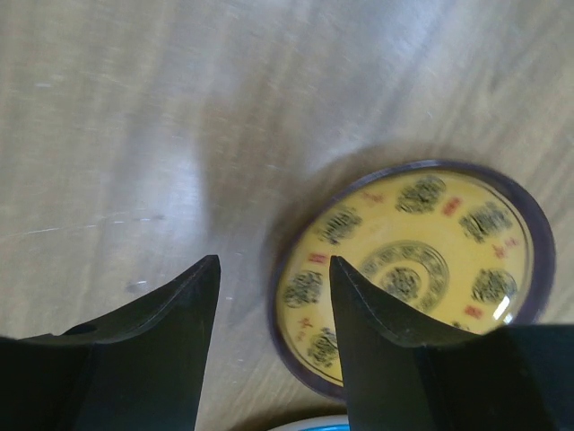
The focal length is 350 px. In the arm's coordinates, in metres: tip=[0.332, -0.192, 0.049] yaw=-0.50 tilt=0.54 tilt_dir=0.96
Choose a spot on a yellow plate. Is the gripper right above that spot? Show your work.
Yellow plate: at (413, 270)
Spot straight below the gripper: (272, 235)
Gap right in the picture ~ 0.076 m
Gap up in the picture ~ -0.022 m
Picture right, in the arm's axes = (cos(yaw), sin(yaw)) = (cos(-0.50), sin(-0.50)) = (0.878, -0.479)
Picture up, in the arm's axes = (-sin(yaw), cos(yaw)) = (0.479, 0.878)
Move = gap right * picture right + gap up * picture up = 0.076 * (0.878, -0.479) + (-0.022) * (0.479, 0.878) = (0.056, -0.056) m
Goal = tip + move = (0.332, -0.192) + (0.056, -0.056) = (0.388, -0.248) m
Length of the move = sqrt(0.056**2 + (-0.056)**2) = 0.079 m
Lined up (within 0.02 m)? 0.079 >= 0.02, so no
